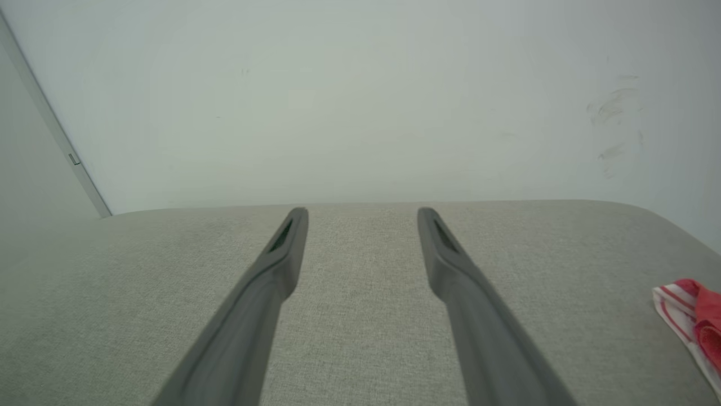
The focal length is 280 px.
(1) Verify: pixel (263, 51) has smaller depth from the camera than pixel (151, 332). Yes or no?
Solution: No
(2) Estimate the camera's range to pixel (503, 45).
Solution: 0.503 meters
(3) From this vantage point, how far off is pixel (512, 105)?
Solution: 0.545 meters
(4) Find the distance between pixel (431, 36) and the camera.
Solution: 0.519 meters
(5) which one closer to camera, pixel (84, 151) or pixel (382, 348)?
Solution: Pixel (382, 348)
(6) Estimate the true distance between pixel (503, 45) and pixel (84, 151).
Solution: 1.183 meters
